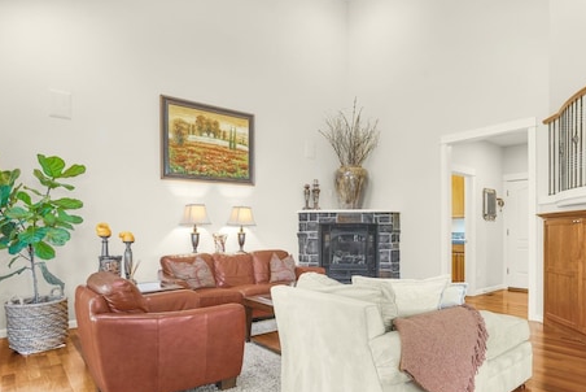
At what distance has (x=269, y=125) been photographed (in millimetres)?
6081

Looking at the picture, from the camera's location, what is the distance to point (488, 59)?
5140 millimetres

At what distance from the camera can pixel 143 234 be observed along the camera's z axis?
491cm

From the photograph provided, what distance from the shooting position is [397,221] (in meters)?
6.04

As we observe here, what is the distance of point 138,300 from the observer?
2.46 metres

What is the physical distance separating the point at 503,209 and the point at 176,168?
224 inches

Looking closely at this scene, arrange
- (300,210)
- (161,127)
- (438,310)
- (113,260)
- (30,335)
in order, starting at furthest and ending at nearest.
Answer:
(300,210) > (161,127) > (113,260) > (30,335) > (438,310)

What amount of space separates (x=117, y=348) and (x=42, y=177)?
8.09ft

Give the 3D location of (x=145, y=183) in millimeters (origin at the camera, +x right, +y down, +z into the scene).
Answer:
(-1739, -132, 4972)

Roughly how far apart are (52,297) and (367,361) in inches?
139

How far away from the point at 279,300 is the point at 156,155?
3.38 meters

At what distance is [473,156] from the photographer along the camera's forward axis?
21.6 ft

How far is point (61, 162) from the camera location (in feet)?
12.7

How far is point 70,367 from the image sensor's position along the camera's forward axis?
10.5 ft

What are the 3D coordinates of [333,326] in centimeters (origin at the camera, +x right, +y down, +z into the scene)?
(20, 63, 188)

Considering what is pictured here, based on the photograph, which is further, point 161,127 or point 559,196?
point 161,127

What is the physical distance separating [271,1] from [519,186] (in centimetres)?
520

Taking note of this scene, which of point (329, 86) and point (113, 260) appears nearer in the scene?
point (113, 260)

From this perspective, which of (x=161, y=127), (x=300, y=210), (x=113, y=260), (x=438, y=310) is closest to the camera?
(x=438, y=310)

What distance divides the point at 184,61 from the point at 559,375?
522cm

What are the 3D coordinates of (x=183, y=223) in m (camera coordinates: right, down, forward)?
(-1.35, 0.36, 5.13)

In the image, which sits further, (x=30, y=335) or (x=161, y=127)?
(x=161, y=127)

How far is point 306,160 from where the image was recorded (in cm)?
642
